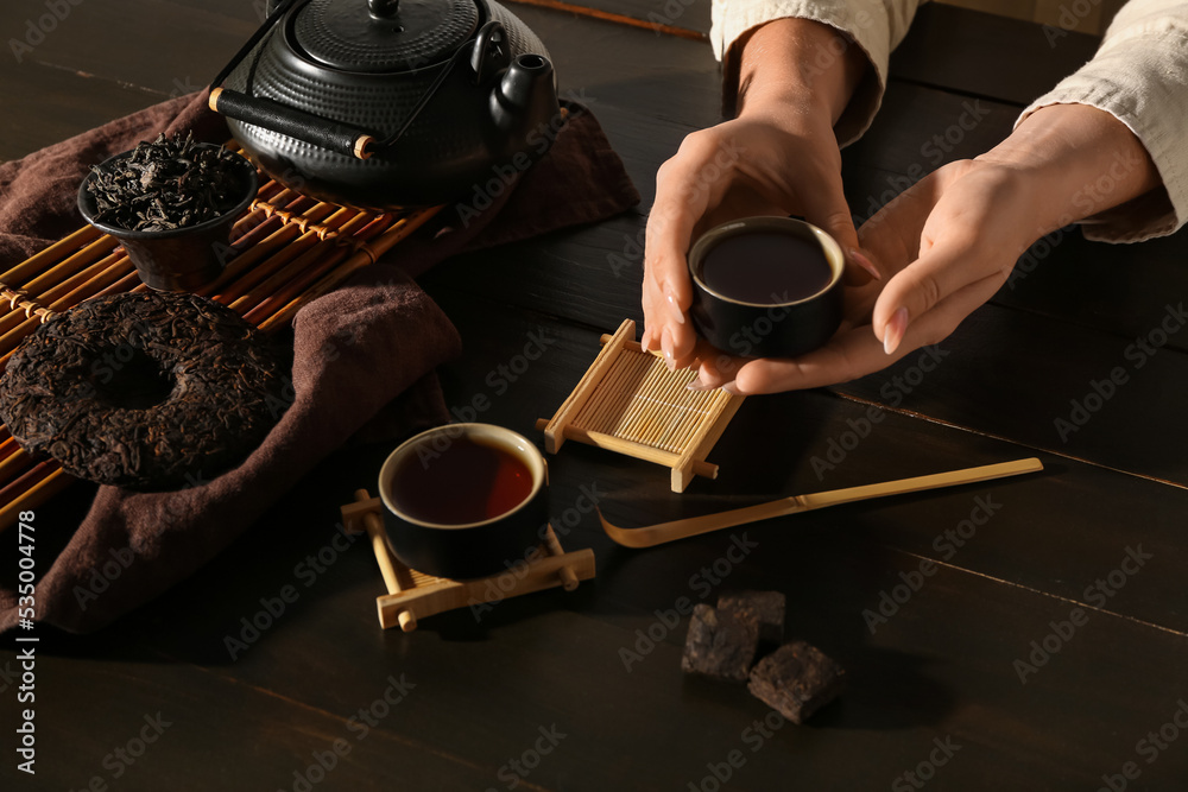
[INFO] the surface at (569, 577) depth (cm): 61.3
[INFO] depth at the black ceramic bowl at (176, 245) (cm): 70.3
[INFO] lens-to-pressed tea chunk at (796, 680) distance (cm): 57.1
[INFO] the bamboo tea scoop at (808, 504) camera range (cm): 64.1
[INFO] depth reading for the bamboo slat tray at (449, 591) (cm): 60.3
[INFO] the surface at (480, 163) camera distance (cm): 73.1
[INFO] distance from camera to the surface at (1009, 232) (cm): 67.0
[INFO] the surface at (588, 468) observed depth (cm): 66.3
